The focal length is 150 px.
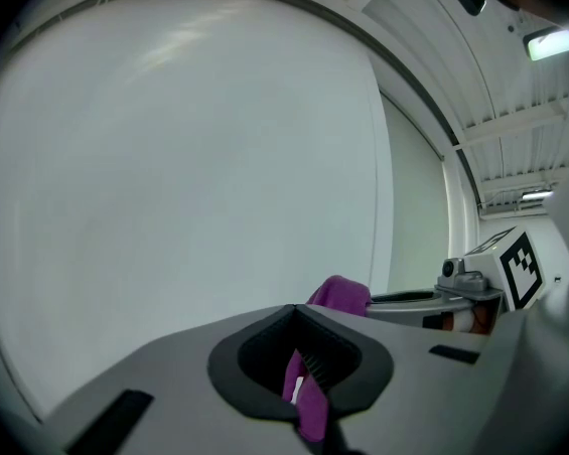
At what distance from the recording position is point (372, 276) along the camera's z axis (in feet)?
1.283

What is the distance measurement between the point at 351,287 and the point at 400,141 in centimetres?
128.0

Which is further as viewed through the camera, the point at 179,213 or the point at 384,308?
the point at 179,213

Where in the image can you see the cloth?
[312,403]

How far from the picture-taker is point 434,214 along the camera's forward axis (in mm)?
984

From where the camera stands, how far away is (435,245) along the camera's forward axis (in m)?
0.953

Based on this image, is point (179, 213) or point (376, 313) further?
point (179, 213)

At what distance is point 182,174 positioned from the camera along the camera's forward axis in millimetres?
256

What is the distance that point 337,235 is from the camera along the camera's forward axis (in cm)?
36.0

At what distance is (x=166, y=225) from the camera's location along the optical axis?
241 mm

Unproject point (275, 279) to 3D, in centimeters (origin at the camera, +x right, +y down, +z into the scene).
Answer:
(-1.9, 10.6, 30.0)

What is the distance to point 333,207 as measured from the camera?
36.3cm

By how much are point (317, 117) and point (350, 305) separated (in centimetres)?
46.5

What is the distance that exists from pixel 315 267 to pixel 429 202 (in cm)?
132.8

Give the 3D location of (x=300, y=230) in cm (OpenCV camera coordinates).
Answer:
(3.5, 0.5, 32.8)

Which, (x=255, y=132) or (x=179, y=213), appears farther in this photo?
(x=255, y=132)

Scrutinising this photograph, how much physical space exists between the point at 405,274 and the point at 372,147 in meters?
0.731

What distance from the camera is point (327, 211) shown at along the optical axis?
1.166ft
